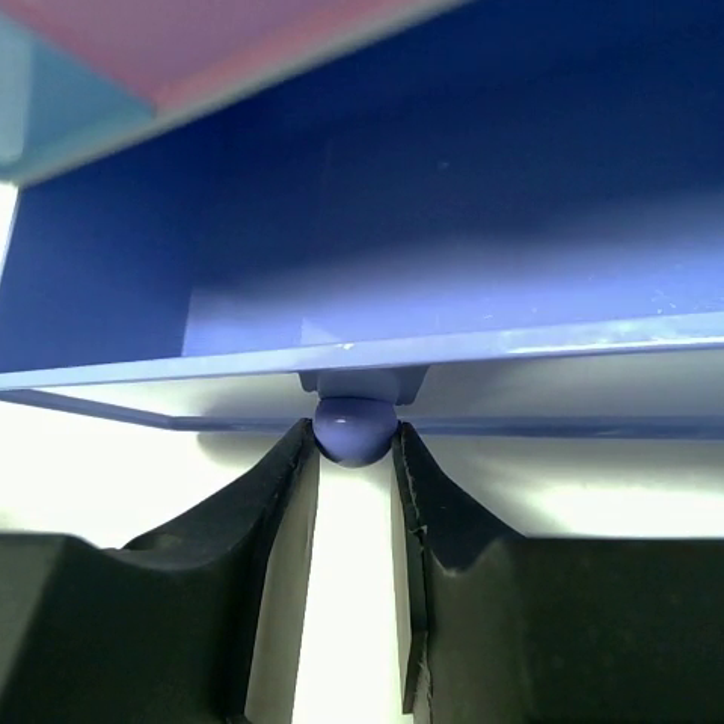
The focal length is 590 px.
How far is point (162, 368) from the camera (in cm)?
12.1
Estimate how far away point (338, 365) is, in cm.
9.9
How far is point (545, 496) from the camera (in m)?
0.153
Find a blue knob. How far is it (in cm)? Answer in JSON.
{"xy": [355, 429], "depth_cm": 12.4}
